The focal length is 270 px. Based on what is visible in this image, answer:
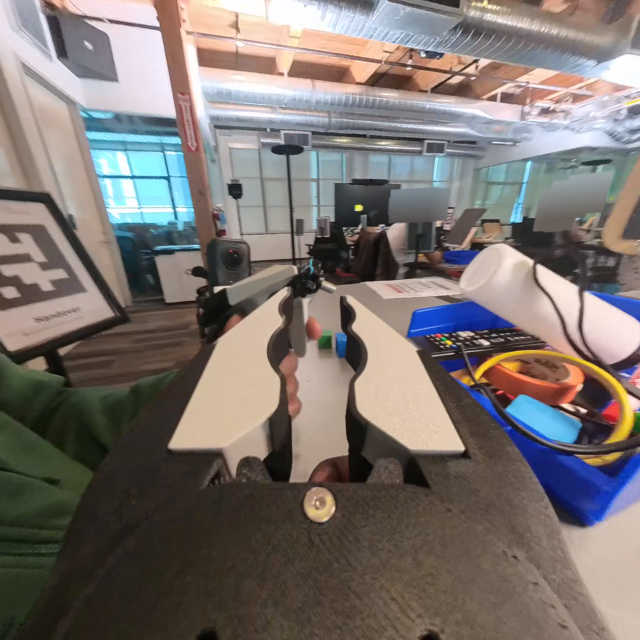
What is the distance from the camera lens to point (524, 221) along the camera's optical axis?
360.3 centimetres

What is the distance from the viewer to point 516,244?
3826mm

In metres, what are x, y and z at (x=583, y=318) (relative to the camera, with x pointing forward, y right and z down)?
(0.262, 0.256, -0.002)

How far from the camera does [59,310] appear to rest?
53.0cm

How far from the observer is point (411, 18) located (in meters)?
2.139

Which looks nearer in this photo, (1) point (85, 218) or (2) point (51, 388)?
(2) point (51, 388)

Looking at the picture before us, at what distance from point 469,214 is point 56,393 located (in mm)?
3377

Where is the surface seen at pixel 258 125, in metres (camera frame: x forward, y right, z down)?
(4.677, -1.077, -3.382)

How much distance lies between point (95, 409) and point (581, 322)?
49.8 centimetres

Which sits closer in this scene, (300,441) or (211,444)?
(211,444)

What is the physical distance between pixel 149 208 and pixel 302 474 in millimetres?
5464

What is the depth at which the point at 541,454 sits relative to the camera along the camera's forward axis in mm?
191

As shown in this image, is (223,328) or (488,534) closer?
(488,534)

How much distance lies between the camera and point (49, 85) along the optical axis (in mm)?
2637

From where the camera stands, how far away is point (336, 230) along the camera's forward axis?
4082 mm

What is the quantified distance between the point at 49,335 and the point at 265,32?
4599 mm

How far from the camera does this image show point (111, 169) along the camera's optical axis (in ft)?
13.674
